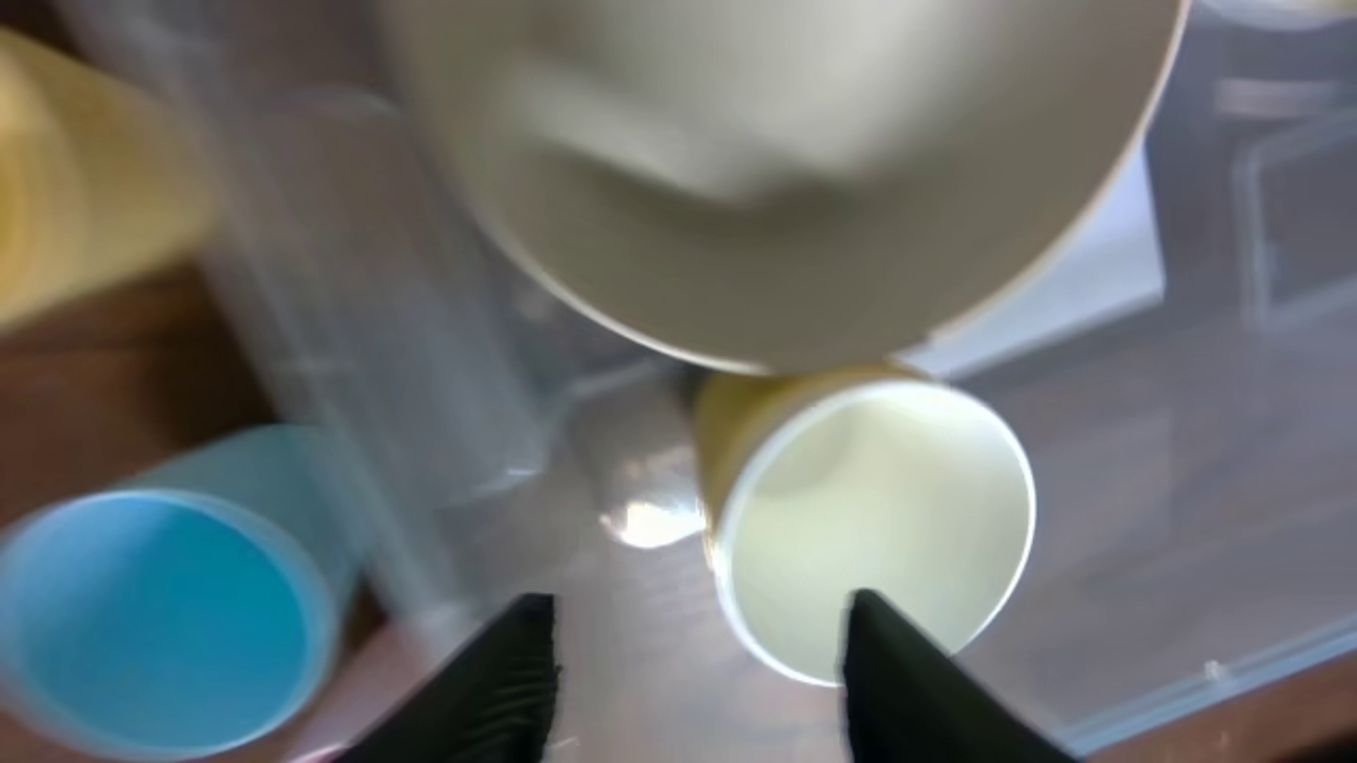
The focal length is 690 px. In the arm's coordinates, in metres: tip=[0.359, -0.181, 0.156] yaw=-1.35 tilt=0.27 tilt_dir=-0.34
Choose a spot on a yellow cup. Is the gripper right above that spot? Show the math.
Yellow cup: pixel (107, 200)
Spot straight below the gripper: (616, 374)
Offset right in the picture ≈ -0.125 m
Offset up in the picture ≈ 0.059 m
Picture right, in the arm's axes = (cos(yaw), sin(yaw)) = (cos(-1.35), sin(-1.35)) = (0.219, -0.976)
Picture up, in the arm's axes = (-sin(yaw), cos(yaw)) = (0.976, 0.219)
Move = offset right * picture right + offset up * picture up = -0.125 * (0.219, -0.976) + 0.059 * (0.976, 0.219) = (0.030, 0.135) m
Target = tip + move = (0.359, -0.181) + (0.030, 0.135) = (0.389, -0.046) m
Length of the move = sqrt(0.030^2 + 0.135^2) = 0.138 m
Lined up (within 0.02 m)? 0.138 >= 0.02, so no
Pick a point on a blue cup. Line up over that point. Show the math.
Blue cup: pixel (177, 575)
Spot straight below the gripper: (616, 374)
Offset right in the picture ≈ -0.141 m
Offset up in the picture ≈ -0.054 m
Picture right, in the arm's axes = (cos(yaw), sin(yaw)) = (cos(-1.35), sin(-1.35)) = (0.219, -0.976)
Picture up, in the arm's axes = (-sin(yaw), cos(yaw)) = (0.976, 0.219)
Move = offset right * picture right + offset up * picture up = -0.141 * (0.219, -0.976) + (-0.054) * (0.976, 0.219) = (-0.084, 0.126) m
Target = tip + move = (0.359, -0.181) + (-0.084, 0.126) = (0.275, -0.055) m
Length of the move = sqrt((-0.084)^2 + 0.126^2) = 0.151 m
Lined up before moving (within 0.02 m)? 0.151 >= 0.02, so no
